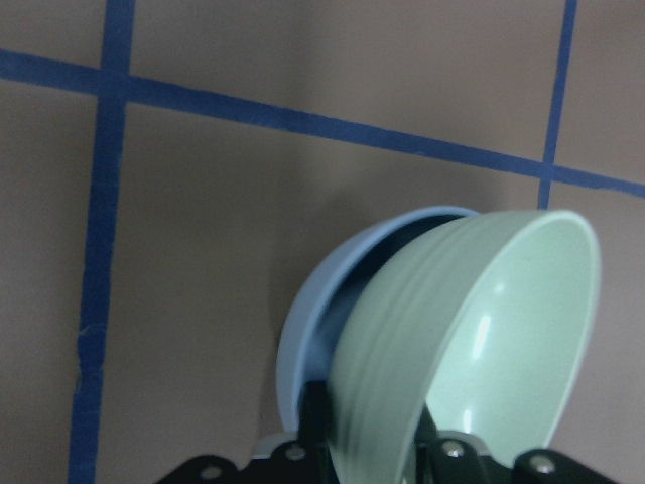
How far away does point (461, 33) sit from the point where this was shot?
24.2 cm
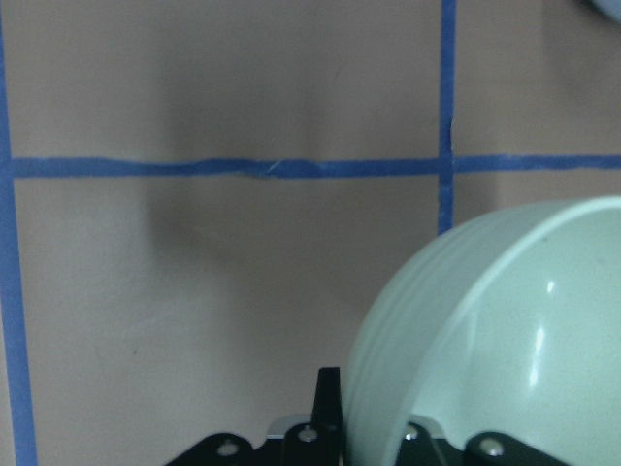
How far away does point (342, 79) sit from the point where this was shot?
25.5 cm
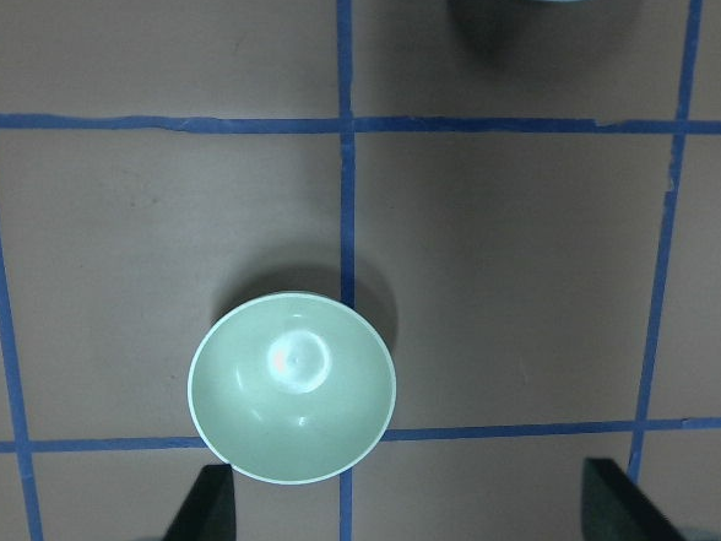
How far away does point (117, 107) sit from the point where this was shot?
37.2 cm
